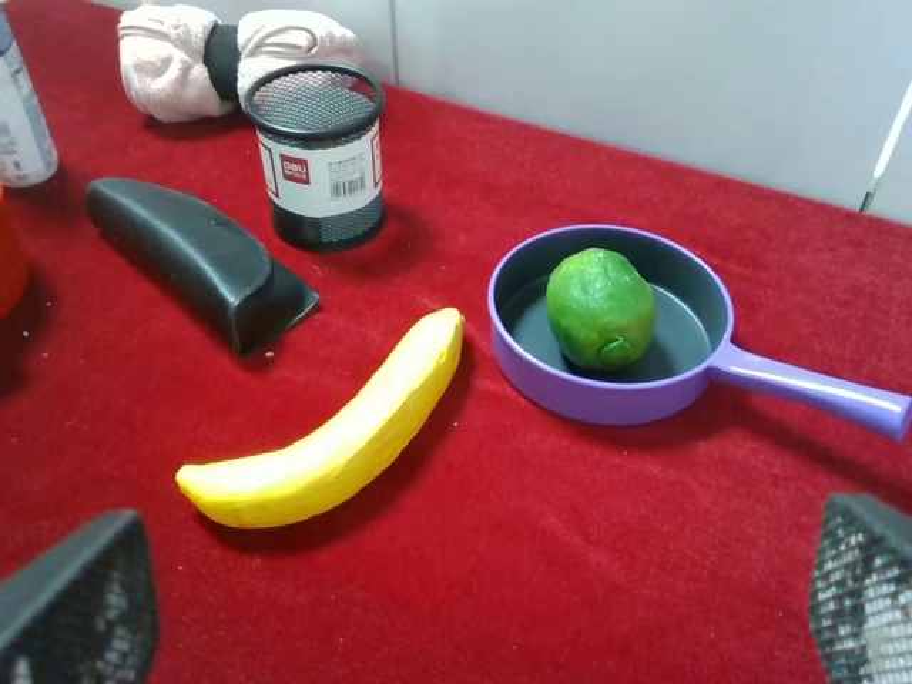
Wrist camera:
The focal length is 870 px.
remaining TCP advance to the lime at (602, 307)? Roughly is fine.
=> Approximately 35 cm.
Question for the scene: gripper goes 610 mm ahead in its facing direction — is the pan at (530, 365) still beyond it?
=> no
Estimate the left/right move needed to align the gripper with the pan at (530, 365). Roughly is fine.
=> Close to 5 cm right.
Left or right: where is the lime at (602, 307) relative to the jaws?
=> Should be right.
